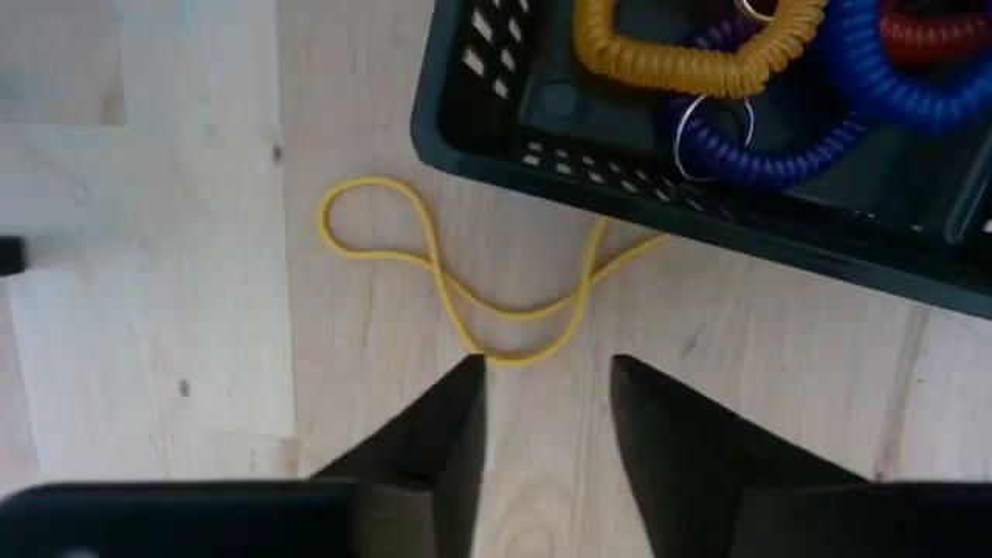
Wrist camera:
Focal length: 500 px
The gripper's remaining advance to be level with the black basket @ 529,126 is 46 mm.
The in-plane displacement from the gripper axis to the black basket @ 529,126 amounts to 2 mm to the left and 49 mm up.
